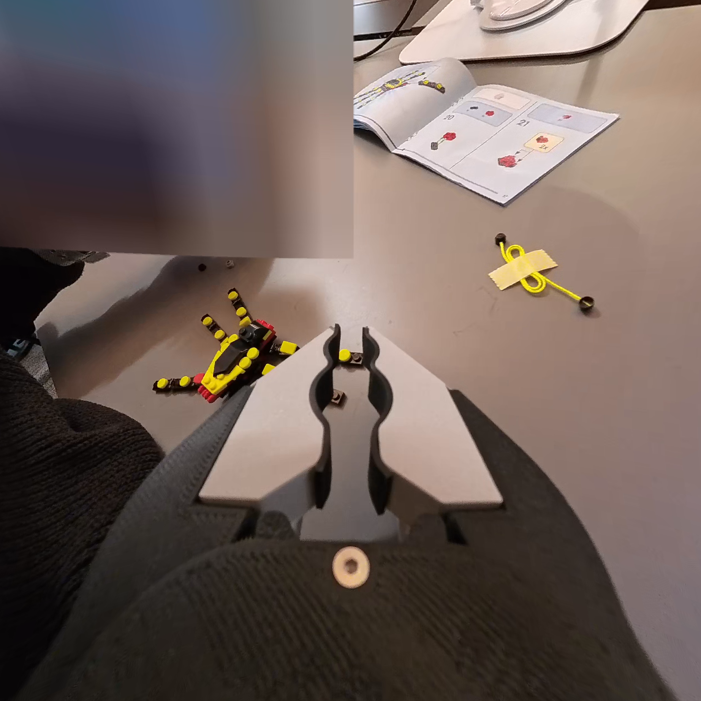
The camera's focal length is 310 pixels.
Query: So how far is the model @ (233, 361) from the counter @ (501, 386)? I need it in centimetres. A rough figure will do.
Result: about 16 centimetres
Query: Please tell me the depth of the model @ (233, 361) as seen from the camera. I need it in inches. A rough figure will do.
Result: about 8 inches
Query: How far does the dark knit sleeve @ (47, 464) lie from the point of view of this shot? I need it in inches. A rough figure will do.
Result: about 7 inches
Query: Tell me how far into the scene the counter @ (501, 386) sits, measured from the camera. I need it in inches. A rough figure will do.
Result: about 6 inches
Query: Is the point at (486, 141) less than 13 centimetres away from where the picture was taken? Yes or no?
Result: no
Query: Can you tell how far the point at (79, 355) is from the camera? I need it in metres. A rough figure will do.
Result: about 0.31 metres
